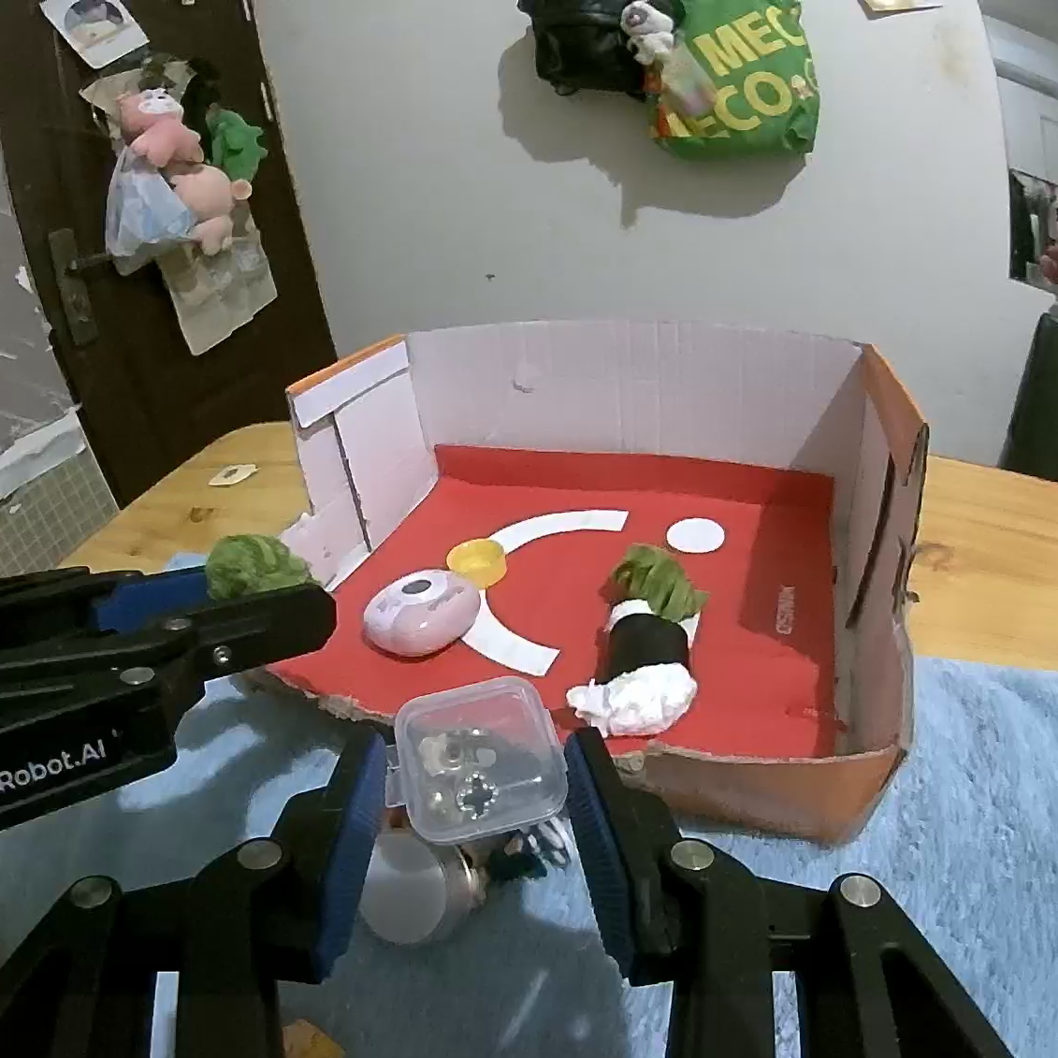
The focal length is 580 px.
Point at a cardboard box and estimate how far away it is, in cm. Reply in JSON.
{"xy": [804, 403], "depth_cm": 25.4}
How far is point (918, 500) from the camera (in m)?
0.142
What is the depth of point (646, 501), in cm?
32.9
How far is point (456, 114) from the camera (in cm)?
98.8
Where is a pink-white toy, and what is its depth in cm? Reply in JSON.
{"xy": [426, 610], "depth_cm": 24.7}
